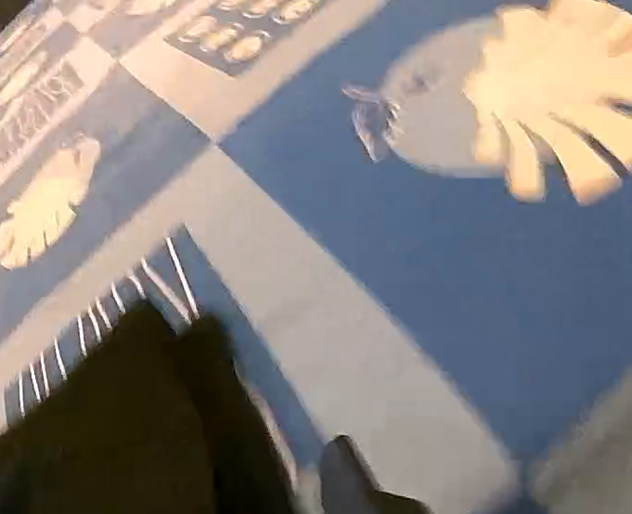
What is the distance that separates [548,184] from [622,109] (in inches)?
1.64

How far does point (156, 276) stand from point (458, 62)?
0.164 m

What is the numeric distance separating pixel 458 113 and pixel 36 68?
648mm

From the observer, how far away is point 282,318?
7.97 inches

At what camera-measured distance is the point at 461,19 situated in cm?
24.5

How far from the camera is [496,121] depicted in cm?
20.0

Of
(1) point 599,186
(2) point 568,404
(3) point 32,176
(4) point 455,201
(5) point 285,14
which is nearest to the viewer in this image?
(2) point 568,404

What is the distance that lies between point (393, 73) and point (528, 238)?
0.365 ft

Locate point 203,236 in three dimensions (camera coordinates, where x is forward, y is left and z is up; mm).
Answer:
(249, 49, 9)

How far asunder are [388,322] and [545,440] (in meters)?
0.064

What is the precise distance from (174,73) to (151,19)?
0.511ft

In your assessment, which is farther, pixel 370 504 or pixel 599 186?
pixel 599 186

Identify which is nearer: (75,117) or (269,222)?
(269,222)

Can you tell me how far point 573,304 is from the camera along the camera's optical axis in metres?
0.151

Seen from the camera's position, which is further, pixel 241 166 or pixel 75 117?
pixel 75 117

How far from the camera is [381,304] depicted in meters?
0.185

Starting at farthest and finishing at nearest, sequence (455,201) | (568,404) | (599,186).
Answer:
(455,201)
(599,186)
(568,404)

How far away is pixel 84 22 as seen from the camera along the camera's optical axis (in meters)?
0.651

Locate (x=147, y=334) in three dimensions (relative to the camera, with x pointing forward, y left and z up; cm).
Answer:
(23.2, 7.1, -3.3)

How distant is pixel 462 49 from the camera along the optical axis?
0.232m

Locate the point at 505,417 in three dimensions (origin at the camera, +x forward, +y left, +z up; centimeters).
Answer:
(14.4, -5.2, -4.1)

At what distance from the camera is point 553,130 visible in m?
0.185

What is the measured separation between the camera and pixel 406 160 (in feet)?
0.705
